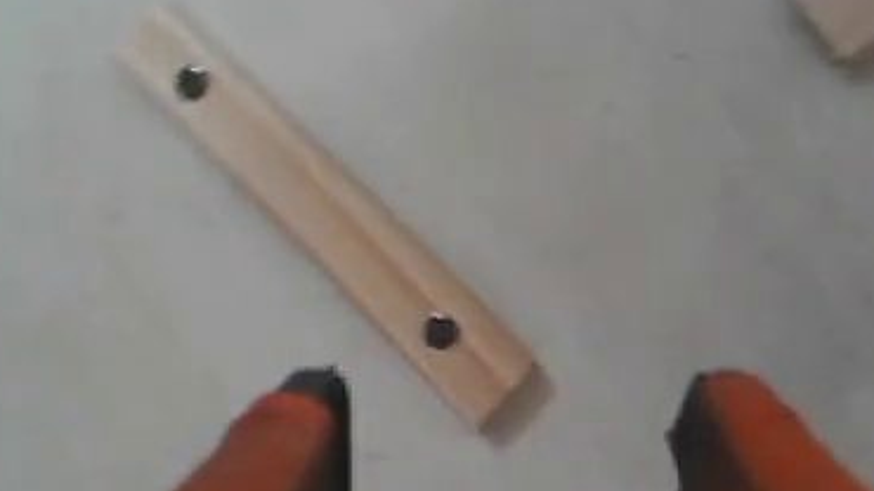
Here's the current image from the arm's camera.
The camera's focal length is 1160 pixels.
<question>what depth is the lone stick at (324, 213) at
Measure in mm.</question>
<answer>242 millimetres.</answer>
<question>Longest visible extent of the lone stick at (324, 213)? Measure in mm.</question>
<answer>117 millimetres.</answer>
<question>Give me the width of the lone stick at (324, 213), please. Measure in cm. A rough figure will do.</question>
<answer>2 centimetres.</answer>
